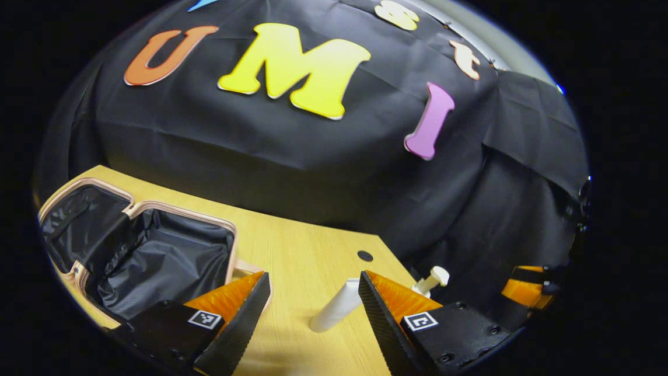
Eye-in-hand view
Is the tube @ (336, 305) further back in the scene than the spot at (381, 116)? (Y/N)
N
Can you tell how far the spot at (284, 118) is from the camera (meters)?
Roughly 0.427 meters.
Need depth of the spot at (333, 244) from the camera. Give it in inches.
Depth: 20.0 inches.
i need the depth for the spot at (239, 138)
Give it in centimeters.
About 40.8 centimeters from the camera.
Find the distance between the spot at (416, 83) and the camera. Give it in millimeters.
I'd estimate 484 millimeters.
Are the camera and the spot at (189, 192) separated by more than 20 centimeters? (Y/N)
Y
